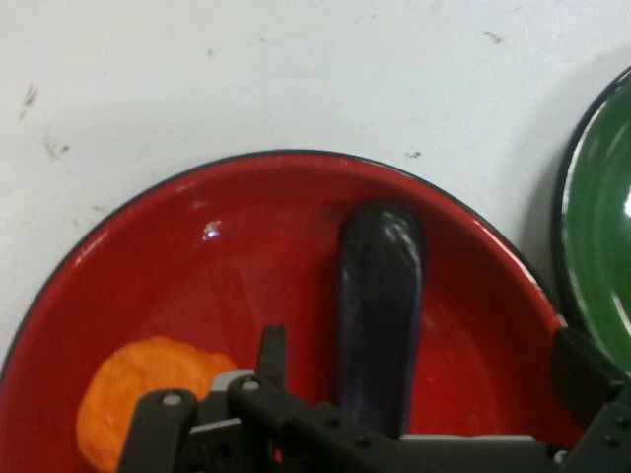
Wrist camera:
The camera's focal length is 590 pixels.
[INFO] viewer distance to the dark eggplant at <381, 314>: 9.8 inches.
[INFO] viewer distance to the point at <507, 227>: 11.5 inches.
[INFO] viewer distance to the point at <128, 303>: 11.4 inches.
[INFO] viewer distance to the point at <407, 410>: 9.6 inches.
[INFO] viewer distance to the point at <416, 121>: 12.4 inches.
[INFO] viewer distance to the point at <234, 27>: 13.6 inches.
[INFO] camera-to-point at <293, 149> distance: 11.3 inches.
